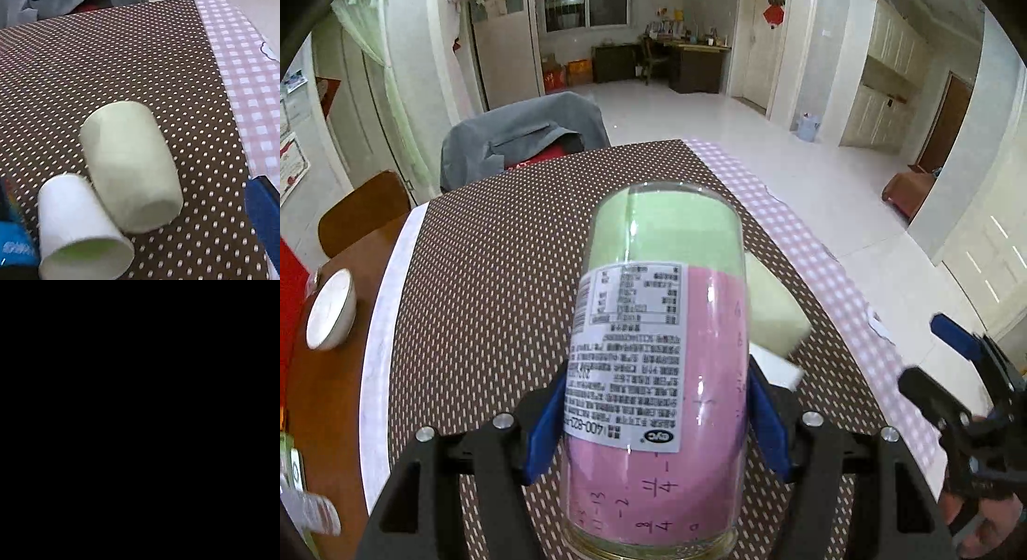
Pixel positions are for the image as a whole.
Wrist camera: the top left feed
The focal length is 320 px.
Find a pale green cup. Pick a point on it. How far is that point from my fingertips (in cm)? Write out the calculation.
Where the fingertips would meet: pixel (120, 180), depth ≈ 12.9 cm
Pale green cup: pixel (133, 166), depth ≈ 25.0 cm
Forward = object depth − fingertip depth = 25.0 − 12.9 = 12.1 cm
Right of the fingertips ≈ 1.1 cm
Down from the fingertips ≈ 2.2 cm
Total distance = √(forward² + right² + down²) = √(12.1² + 1.1² + 2.2²) = 12.3 cm
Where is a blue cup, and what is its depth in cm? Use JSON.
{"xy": [4, 253], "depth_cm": 21.0}
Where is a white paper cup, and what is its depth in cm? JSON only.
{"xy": [78, 233], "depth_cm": 20.7}
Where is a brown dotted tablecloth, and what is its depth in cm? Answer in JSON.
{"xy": [91, 63], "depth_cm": 52.2}
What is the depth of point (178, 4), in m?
0.643
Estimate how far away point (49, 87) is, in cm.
48.9
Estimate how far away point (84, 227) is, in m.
0.213
